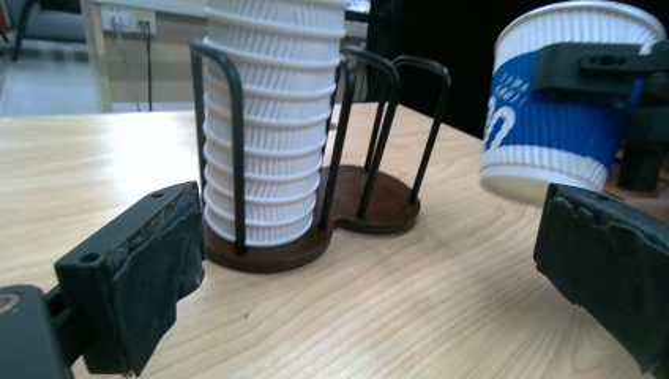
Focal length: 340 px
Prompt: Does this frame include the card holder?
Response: nope

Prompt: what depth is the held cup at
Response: 16.3 cm

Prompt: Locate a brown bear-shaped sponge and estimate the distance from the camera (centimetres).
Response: not in this picture

